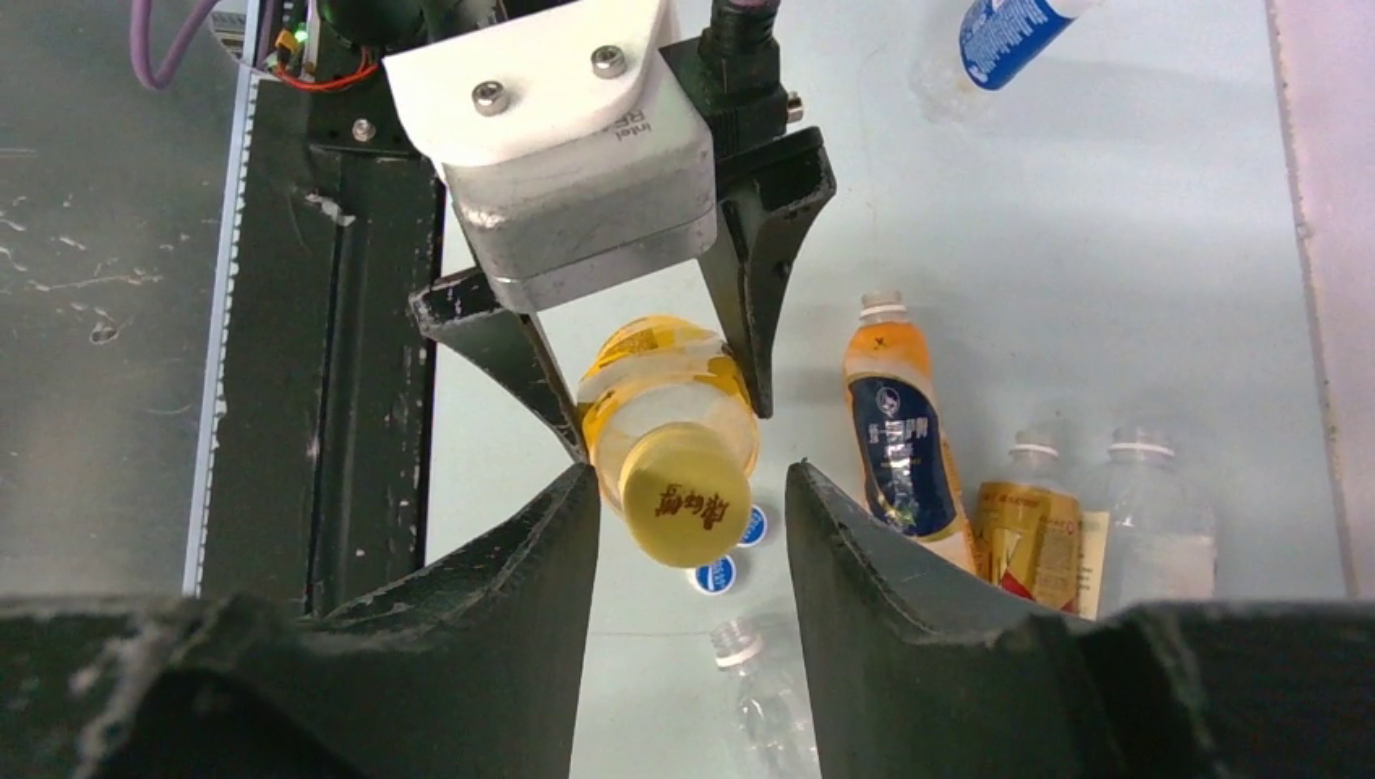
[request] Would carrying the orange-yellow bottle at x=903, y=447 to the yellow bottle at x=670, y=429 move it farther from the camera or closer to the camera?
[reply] closer
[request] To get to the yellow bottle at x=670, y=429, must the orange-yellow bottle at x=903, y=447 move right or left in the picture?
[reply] left
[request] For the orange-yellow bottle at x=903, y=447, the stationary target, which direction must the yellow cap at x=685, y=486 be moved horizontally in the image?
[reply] right
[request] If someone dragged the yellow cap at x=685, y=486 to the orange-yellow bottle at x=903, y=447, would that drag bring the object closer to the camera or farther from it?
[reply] farther
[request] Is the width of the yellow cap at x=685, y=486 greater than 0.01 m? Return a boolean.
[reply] true
